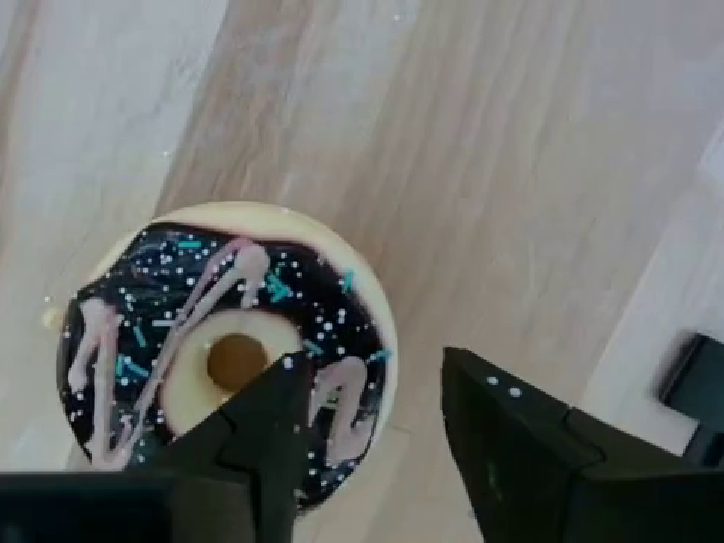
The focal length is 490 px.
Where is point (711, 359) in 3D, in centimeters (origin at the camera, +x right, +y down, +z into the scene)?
(10.8, 2.7, 15.8)

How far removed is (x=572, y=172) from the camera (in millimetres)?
144

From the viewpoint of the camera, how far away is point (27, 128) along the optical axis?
0.393ft

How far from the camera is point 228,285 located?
0.349 ft

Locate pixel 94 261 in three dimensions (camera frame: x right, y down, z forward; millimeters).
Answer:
(-74, -3, 128)

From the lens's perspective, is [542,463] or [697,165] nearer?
[542,463]

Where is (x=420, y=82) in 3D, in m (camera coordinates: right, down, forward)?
(0.015, -0.051, 0.133)

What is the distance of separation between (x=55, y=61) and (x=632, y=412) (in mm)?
196

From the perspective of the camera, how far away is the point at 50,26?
0.382 ft

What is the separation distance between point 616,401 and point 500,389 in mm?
98

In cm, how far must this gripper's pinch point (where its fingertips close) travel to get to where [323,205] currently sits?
4.8

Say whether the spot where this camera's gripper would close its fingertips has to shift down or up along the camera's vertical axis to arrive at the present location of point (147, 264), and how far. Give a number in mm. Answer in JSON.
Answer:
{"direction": "up", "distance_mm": 22}

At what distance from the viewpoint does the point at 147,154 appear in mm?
125

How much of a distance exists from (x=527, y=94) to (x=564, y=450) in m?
0.105

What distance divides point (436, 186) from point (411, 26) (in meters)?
0.042

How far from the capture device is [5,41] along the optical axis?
0.115 metres

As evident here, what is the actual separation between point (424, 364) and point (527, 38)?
0.095 meters

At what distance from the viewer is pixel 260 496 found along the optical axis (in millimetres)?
61

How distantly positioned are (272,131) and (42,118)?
59 millimetres

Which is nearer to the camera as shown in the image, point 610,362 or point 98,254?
point 98,254

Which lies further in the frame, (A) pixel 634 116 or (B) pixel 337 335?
(A) pixel 634 116

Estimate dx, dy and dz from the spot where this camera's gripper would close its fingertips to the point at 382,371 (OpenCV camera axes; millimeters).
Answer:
(3, 5, 14)

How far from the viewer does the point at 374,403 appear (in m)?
0.125

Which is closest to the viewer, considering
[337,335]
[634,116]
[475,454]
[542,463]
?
[542,463]

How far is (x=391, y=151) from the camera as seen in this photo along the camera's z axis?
0.135 m

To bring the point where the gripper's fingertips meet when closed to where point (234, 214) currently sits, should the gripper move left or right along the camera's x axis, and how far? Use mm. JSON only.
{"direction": "left", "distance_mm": 31}

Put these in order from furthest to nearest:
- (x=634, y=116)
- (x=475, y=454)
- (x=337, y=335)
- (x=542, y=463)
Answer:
(x=634, y=116) → (x=337, y=335) → (x=475, y=454) → (x=542, y=463)
